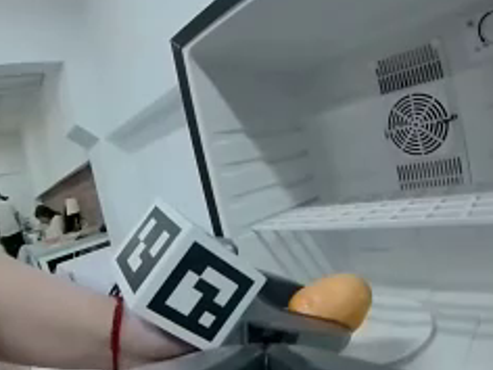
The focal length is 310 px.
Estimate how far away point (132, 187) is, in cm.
232.7
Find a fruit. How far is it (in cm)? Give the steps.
Location: (331, 302)
Opposite edges: (302, 287), (370, 308)
Size in pixels = √((370 − 302)² + (308 − 287)²) = 71 px
Physical size ≈ 6.8 cm
Depth = focal length × physical size / size in pixels = 310 × 6.8 / 71 = 29.7 cm
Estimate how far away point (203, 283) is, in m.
0.19
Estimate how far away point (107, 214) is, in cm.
238.4
